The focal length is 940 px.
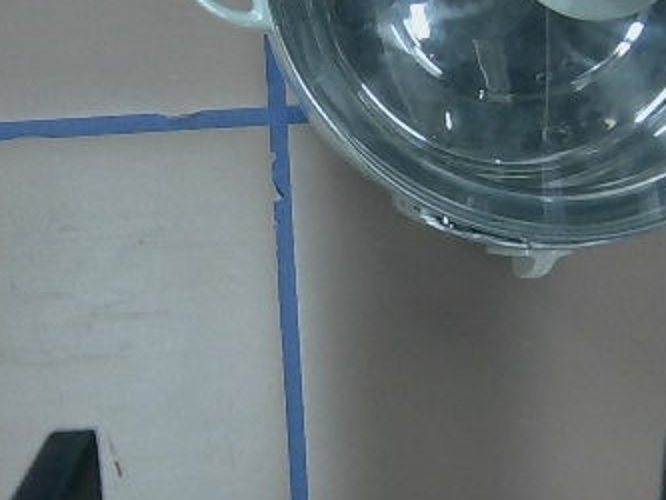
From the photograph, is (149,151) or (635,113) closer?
(635,113)

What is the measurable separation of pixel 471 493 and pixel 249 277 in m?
0.173

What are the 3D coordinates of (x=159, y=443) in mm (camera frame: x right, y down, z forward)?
(-96, 107, 518)

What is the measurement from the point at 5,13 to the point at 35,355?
0.183 metres

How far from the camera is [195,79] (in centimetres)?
48.7

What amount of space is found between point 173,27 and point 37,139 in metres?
0.093

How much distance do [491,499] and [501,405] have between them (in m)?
0.054

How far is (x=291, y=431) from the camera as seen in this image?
518mm

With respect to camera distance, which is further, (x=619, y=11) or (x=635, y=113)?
(x=635, y=113)

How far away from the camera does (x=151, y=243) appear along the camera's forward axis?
1.641 ft

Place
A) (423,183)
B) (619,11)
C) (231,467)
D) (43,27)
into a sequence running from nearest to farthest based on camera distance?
(619,11)
(423,183)
(43,27)
(231,467)

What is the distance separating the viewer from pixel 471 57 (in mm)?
395

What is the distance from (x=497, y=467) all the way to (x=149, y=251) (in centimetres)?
22.5

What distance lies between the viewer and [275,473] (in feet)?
1.713

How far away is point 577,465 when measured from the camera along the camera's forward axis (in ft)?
1.722

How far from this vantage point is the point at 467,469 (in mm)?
524

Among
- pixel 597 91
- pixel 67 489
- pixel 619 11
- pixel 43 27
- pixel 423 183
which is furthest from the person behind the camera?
pixel 43 27

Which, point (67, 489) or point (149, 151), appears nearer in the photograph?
point (67, 489)

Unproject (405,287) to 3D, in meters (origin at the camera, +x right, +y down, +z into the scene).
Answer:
(0.039, 0.020, 0.507)

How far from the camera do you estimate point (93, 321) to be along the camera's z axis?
0.506 meters

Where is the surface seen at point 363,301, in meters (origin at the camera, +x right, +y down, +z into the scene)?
(0.016, 0.027, 0.507)

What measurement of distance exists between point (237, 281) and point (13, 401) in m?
0.141

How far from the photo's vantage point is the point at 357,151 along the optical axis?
36.3cm
